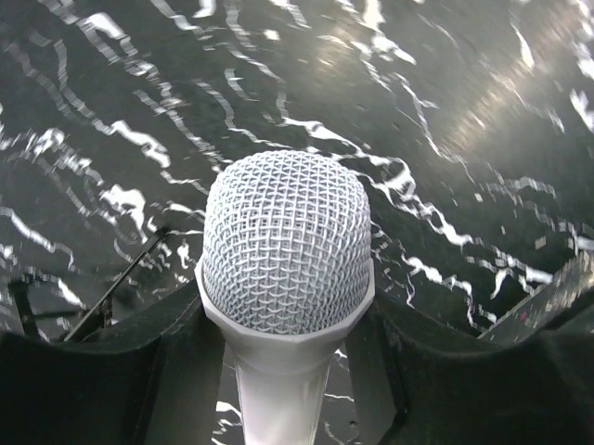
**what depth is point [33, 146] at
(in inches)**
~12 inches

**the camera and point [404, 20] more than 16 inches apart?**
no

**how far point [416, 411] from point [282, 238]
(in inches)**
~2 inches

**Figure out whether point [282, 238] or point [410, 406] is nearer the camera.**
point [410, 406]

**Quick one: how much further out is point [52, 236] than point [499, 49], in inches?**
~4 inches

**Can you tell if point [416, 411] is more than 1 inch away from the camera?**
yes

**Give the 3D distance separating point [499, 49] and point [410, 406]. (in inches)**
~9 inches

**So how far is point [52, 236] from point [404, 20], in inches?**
~13 inches

